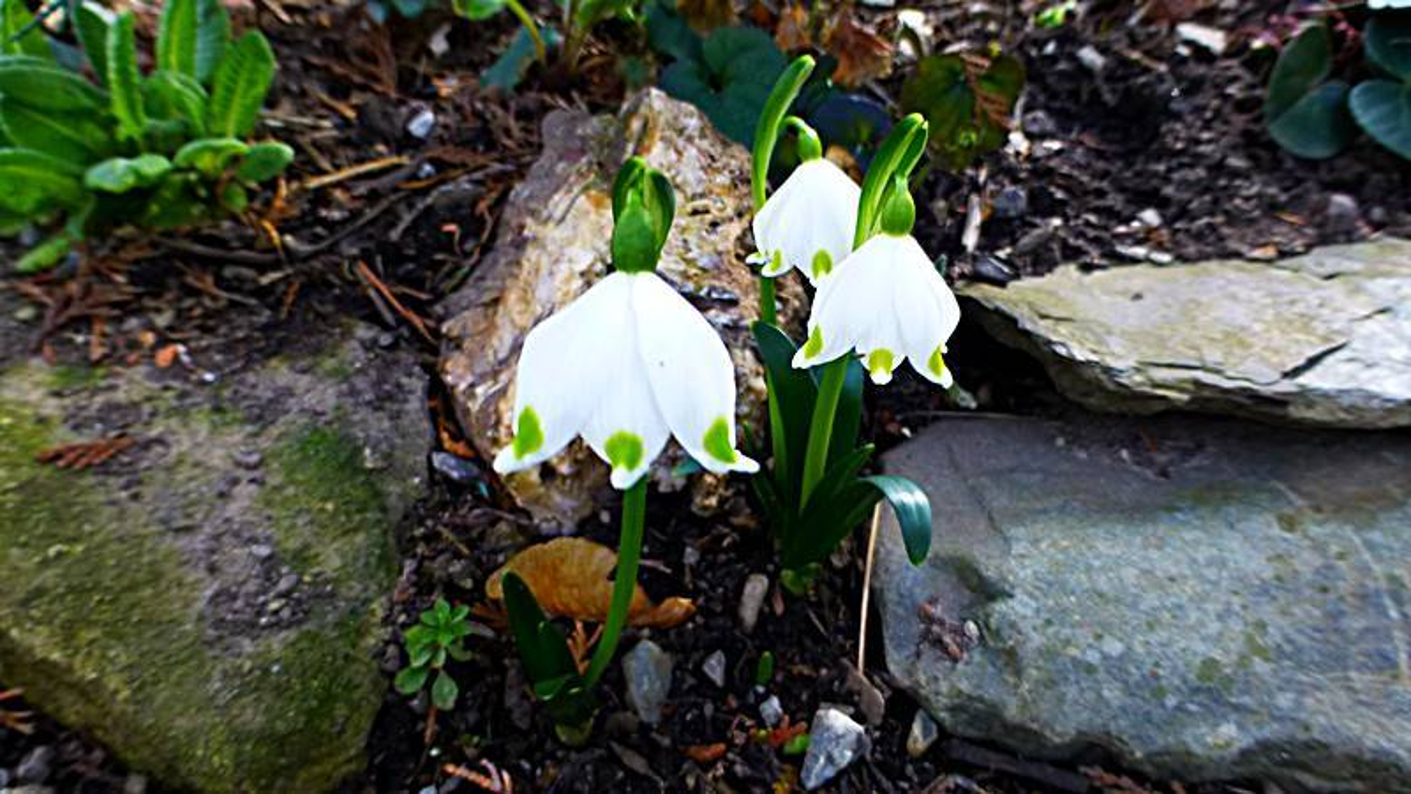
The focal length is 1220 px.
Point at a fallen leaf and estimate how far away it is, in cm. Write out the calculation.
Pixel: (582, 584)
Opposite edges: (505, 563), (692, 614)
Apparent span = sqrt((692 - 505)^2 + (614 - 563)^2) = 194 px
Actual span ≈ 3.1 cm
Distance = focal length * actual span / apparent span = 1220 * 3.1 / 194 = 19.5 cm
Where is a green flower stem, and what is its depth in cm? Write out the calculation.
Pixel: (866, 223)
Opposite edges: (803, 501), (912, 113)
Apparent span = sqrt((912 - 803)^2 + (501 - 113)^2) = 403 px
Actual span ≈ 5.2 cm
Distance = focal length * actual span / apparent span = 1220 * 5.2 / 403 = 15.7 cm
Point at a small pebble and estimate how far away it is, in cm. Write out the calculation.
Pixel: (648, 680)
Opposite edges: (644, 639), (649, 724)
Apparent span = sqrt((649 - 644)^2 + (724 - 639)^2) = 85 px
Actual span ≈ 1.3 cm
Distance = focal length * actual span / apparent span = 1220 * 1.3 / 85 = 18.7 cm
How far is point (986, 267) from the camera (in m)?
0.248
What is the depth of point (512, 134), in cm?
26.8
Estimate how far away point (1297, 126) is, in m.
0.267
